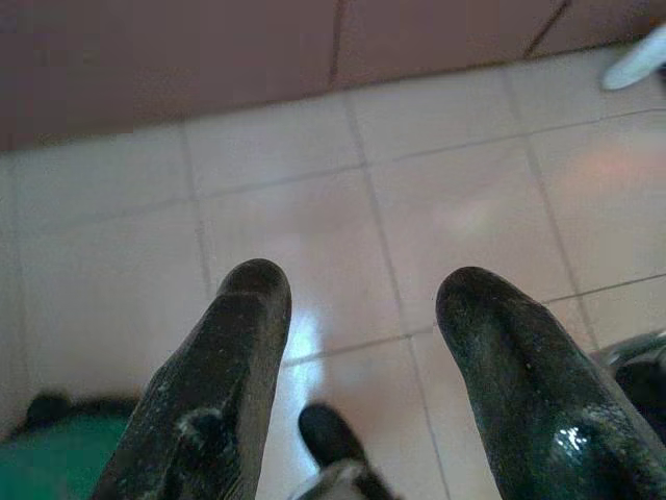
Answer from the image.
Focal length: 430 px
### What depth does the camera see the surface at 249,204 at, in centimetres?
69.8 centimetres

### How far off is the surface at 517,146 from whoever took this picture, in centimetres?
76.0 centimetres

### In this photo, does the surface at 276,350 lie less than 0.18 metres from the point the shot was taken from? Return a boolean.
True

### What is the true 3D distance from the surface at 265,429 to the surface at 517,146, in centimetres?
79.2 centimetres

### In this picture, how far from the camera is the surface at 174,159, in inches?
27.9 inches

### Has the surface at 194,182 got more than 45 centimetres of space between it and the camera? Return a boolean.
True

